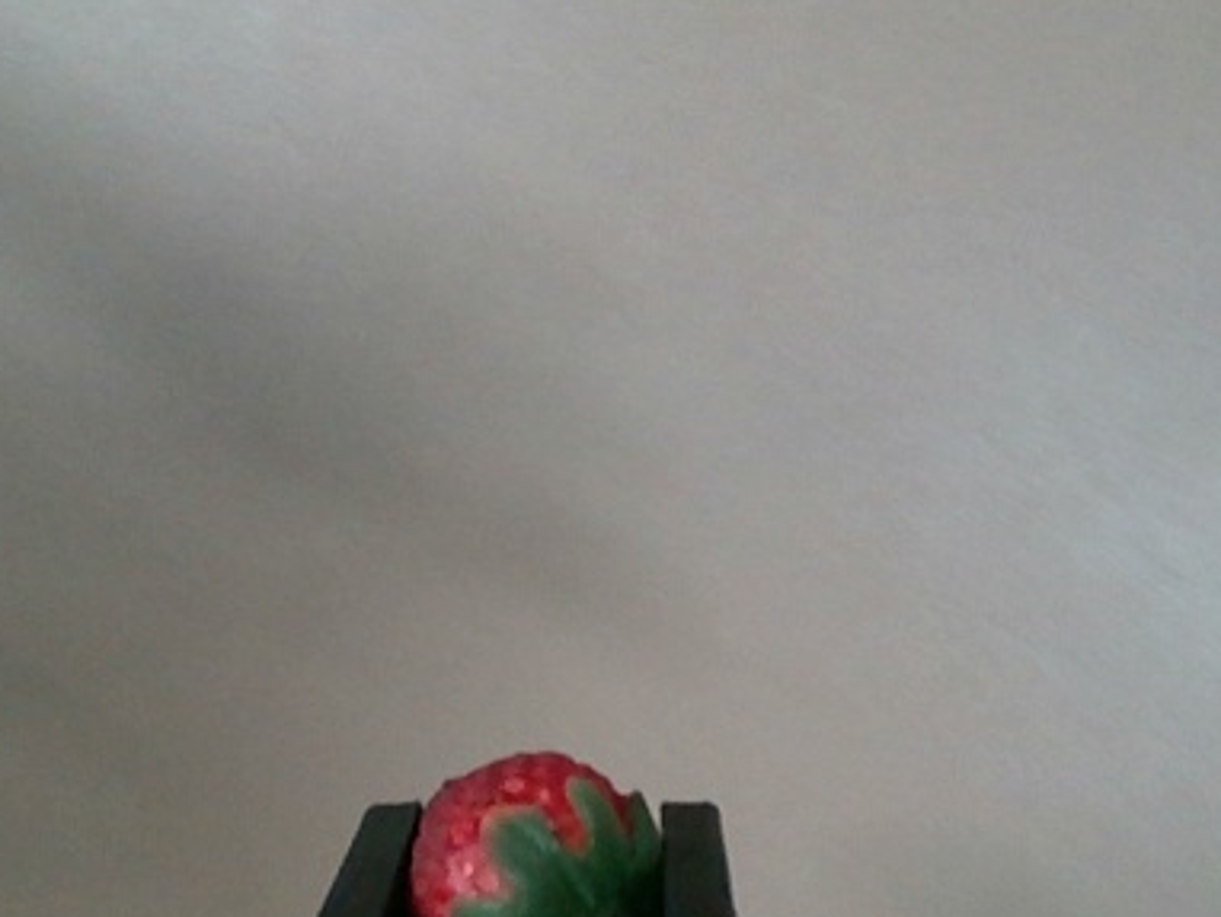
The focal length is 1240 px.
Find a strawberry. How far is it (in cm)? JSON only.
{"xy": [532, 902], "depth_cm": 13.1}
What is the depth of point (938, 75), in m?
0.32
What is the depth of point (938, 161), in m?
0.32
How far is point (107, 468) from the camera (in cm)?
34.6
